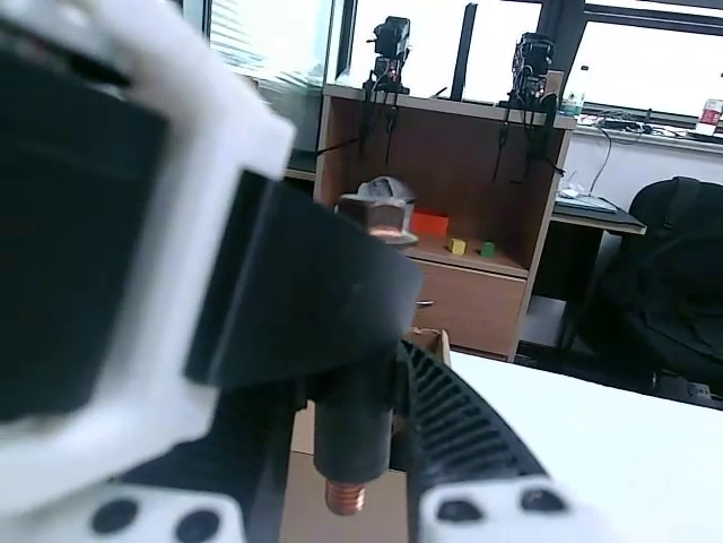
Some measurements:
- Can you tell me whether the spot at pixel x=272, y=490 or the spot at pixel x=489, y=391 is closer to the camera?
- The spot at pixel x=272, y=490
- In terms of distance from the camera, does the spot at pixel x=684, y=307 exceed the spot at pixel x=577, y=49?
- No
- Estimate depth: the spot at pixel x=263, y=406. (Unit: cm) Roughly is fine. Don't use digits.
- Ten centimetres
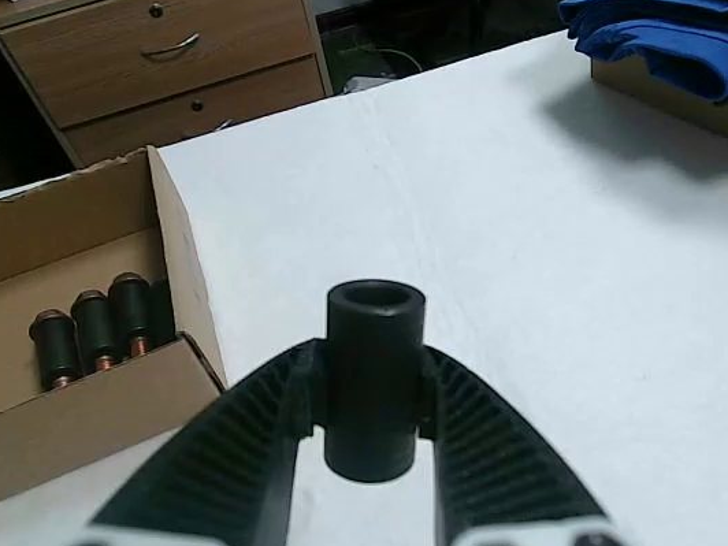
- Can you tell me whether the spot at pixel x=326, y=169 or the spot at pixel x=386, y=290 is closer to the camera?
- The spot at pixel x=386, y=290
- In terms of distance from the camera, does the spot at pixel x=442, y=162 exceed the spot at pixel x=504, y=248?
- Yes
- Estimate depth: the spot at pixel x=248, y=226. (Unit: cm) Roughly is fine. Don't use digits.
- Thirty-five centimetres
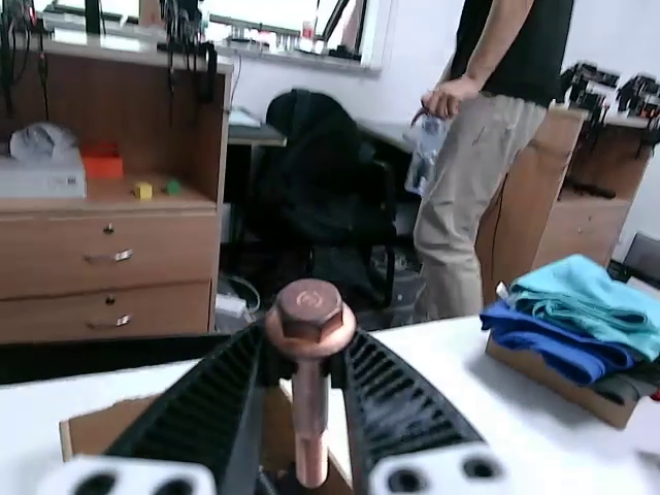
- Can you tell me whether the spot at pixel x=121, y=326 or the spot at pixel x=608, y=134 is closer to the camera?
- The spot at pixel x=121, y=326
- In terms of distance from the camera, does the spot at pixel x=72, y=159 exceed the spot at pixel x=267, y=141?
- No
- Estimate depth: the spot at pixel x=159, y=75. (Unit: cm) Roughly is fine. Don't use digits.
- One hundred ten centimetres
